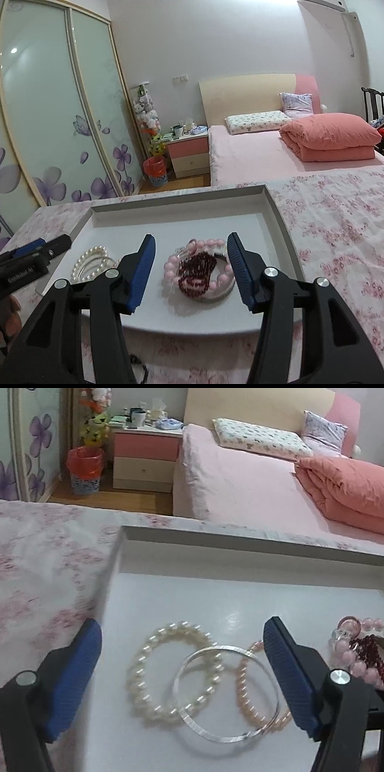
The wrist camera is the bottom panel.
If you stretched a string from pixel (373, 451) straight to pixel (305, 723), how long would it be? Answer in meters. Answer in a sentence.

From pixel (373, 451) to pixel (305, 723) it is 2.888m.

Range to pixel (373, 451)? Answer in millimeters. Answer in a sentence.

The camera sees pixel (373, 451) at a depth of 2039mm.

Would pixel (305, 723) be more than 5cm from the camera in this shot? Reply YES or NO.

YES

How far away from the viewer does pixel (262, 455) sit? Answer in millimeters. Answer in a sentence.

From the viewpoint of this photo, pixel (262, 455) is 1568mm away.

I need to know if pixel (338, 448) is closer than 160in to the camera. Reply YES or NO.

YES

